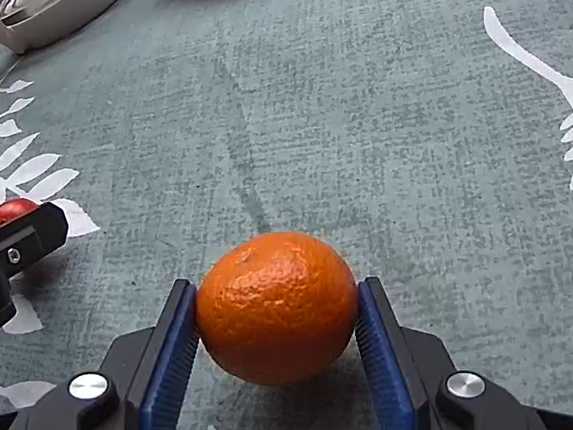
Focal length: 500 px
- If a sideways scanning beam hits the tomato @ (15,206) after the orange @ (279,301), is it travelling toward the right or left?
- left
- From the camera's view, which way should the orange @ (279,301) not be slid if it is meant to get closer to the tomato @ (15,206) sideways: right or left?
- right
- If the image were displayed upside down on a monitor, which of the orange @ (279,301) or the tomato @ (15,206) would a viewer see further down the screen?
- the tomato
